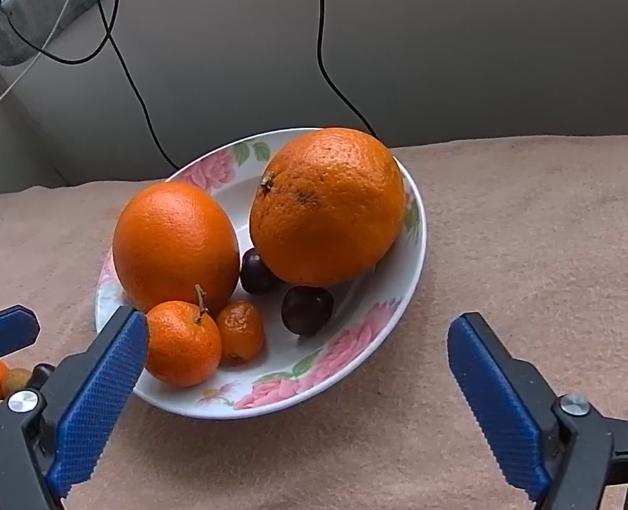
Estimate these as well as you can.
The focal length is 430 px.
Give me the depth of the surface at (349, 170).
16.1 cm
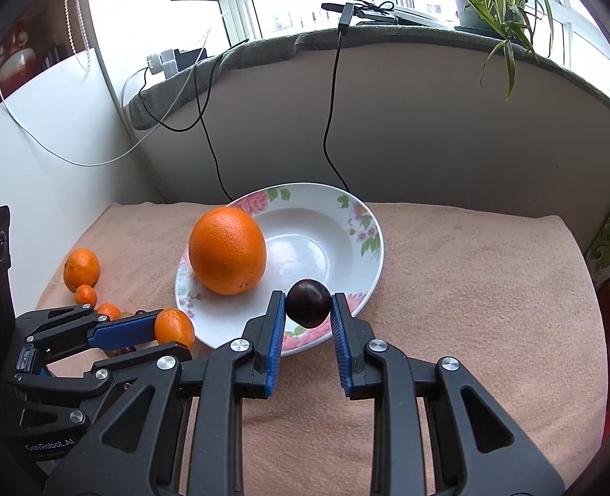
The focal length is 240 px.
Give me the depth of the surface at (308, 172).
39.4 cm
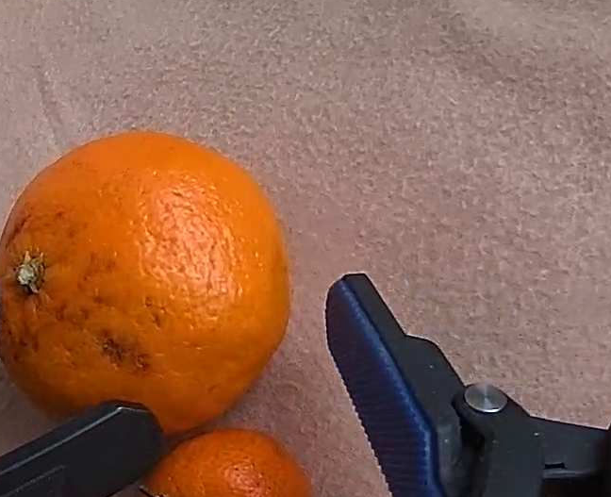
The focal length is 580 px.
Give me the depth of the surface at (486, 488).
6.8 cm
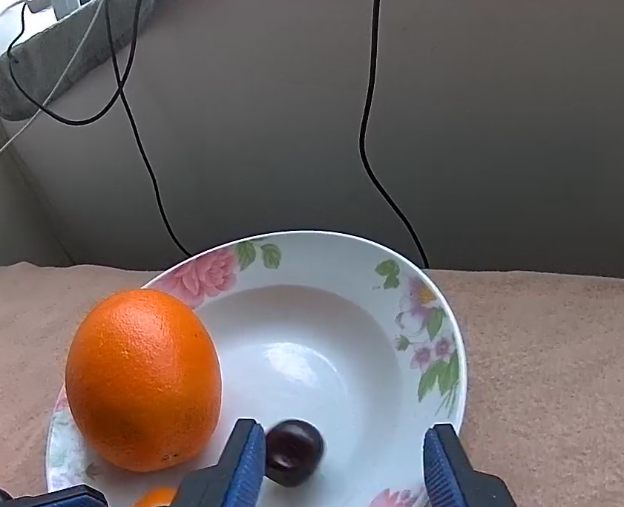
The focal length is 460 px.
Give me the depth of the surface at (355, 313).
19.6 cm
